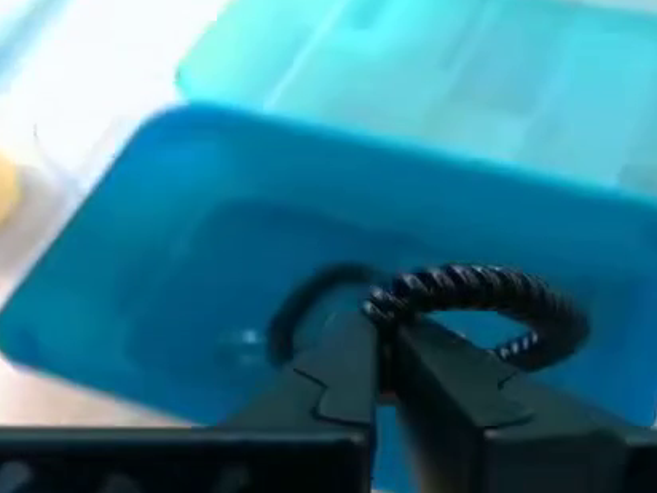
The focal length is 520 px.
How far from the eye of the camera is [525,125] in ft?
0.87

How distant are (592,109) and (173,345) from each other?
238mm

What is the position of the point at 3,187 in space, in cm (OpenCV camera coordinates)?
(-16.7, -3.0, 26.4)

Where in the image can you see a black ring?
(479, 299)

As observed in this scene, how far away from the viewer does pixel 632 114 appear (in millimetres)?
264

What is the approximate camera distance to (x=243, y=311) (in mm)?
235

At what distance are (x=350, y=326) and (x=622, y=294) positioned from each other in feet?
0.56

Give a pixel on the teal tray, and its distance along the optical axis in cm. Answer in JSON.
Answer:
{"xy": [128, 254], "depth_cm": 23.7}

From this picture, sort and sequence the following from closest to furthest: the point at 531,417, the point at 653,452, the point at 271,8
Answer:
the point at 653,452 → the point at 531,417 → the point at 271,8

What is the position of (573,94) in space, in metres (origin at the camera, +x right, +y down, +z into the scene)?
(0.127, -0.079, 0.271)

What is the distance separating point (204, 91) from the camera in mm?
287

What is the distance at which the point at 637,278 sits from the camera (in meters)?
0.21

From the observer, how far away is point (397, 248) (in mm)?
240

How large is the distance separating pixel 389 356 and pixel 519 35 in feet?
0.87

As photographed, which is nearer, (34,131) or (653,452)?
(653,452)

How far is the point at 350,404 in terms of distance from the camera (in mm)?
66

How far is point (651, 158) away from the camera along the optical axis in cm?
25.2

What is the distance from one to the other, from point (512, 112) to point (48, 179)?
9.65 inches

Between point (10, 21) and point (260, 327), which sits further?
point (10, 21)
